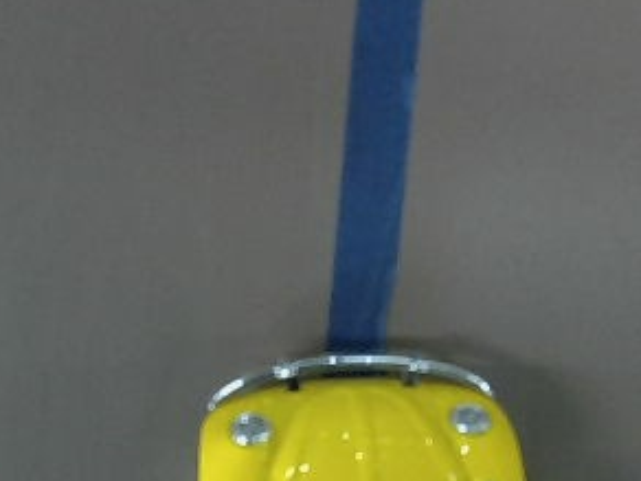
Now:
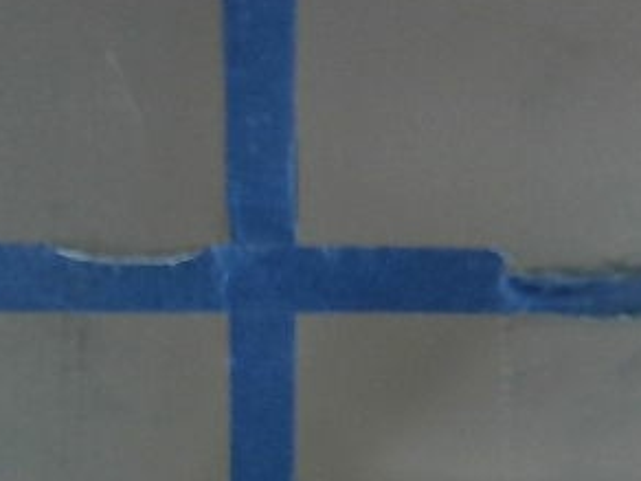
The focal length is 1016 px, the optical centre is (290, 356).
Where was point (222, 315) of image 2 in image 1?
out of view
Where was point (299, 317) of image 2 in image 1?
out of view
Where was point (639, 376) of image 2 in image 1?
out of view
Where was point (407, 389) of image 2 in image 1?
out of view
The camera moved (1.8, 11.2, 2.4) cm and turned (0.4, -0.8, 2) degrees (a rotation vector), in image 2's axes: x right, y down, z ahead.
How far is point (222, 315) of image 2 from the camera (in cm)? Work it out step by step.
In image 1: out of view, so can't triangulate
Depth: about 15.8 cm
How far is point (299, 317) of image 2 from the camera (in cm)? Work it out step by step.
In image 1: out of view, so can't triangulate
Depth: about 15.9 cm
